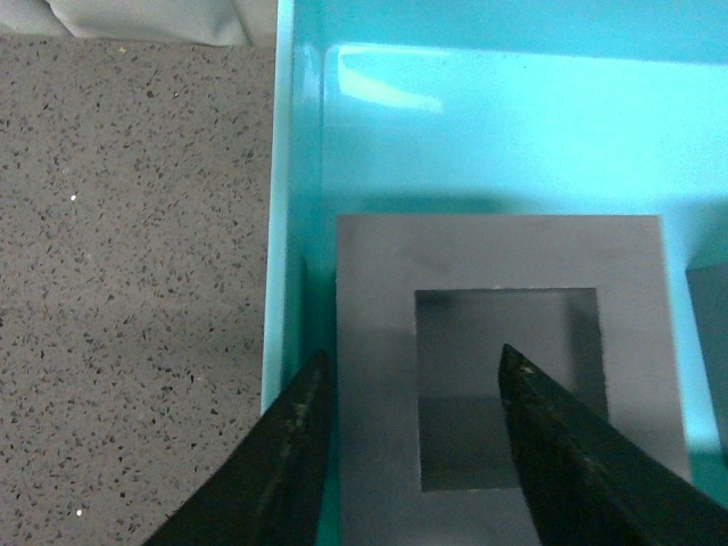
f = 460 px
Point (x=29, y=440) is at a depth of 17.6 centimetres.
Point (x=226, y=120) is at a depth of 21.1 centimetres.
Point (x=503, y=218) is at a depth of 12.1 centimetres.
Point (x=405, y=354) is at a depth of 11.2 centimetres.
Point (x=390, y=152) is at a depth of 20.9 centimetres.
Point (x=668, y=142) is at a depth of 22.3 centimetres.
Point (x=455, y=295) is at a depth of 12.0 centimetres.
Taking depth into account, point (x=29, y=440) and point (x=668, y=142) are 31.4 centimetres apart.
